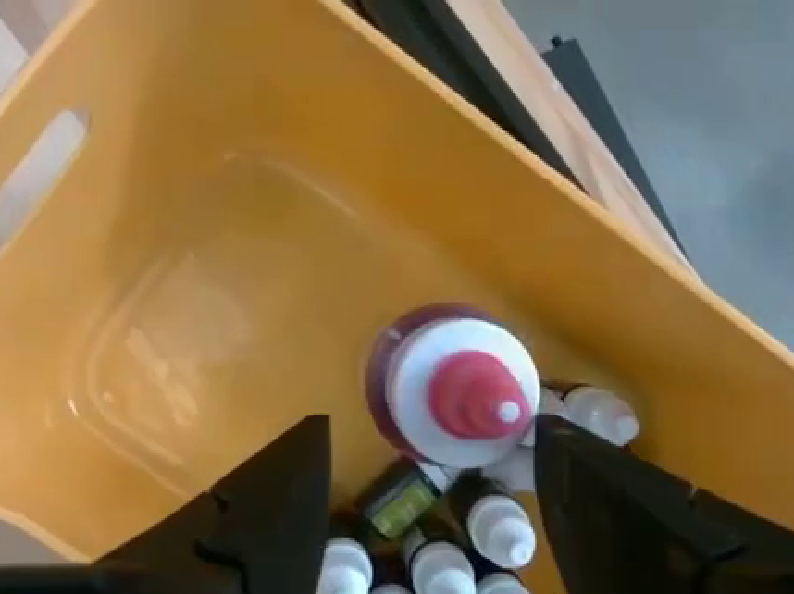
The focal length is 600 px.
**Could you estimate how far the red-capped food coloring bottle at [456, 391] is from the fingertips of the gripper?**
Around 13 millimeters, I'd say.

